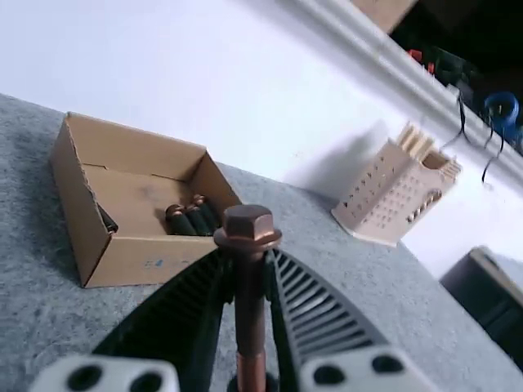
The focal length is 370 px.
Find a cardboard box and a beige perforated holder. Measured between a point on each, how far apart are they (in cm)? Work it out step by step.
Cardboard box: at (135, 171), depth ≈ 39.1 cm
Beige perforated holder: at (409, 175), depth ≈ 56.3 cm
Offset in the image plane ≈ 36.0 cm
Depth offset = 56.3 − 39.1 = 17.2 cm
Distance = √(offset in the image plane² + depth offset²) = √(36.0² + 17.2²) = 39.9 cm
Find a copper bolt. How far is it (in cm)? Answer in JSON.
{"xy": [248, 234], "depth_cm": 10.6}
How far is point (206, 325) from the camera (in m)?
0.094
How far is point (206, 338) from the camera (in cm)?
9.2
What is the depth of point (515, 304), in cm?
109.4
